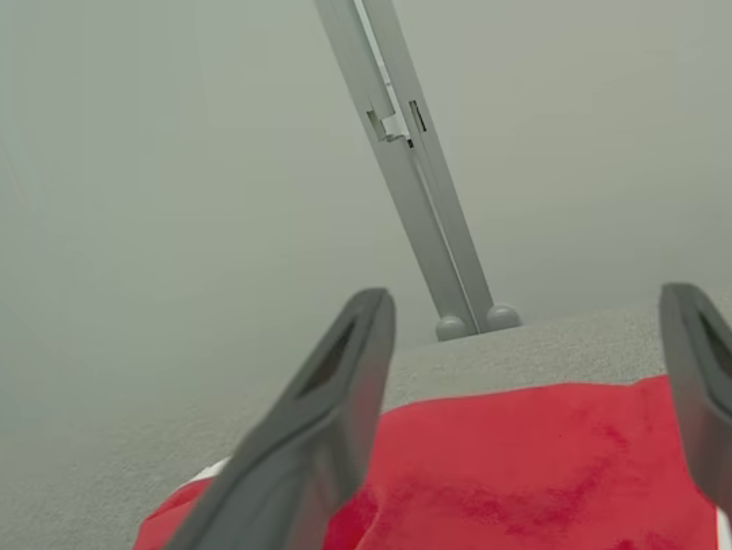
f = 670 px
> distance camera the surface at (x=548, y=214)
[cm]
72.7 cm
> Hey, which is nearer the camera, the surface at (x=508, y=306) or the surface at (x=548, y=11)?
the surface at (x=548, y=11)
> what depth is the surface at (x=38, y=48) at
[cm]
85.6 cm
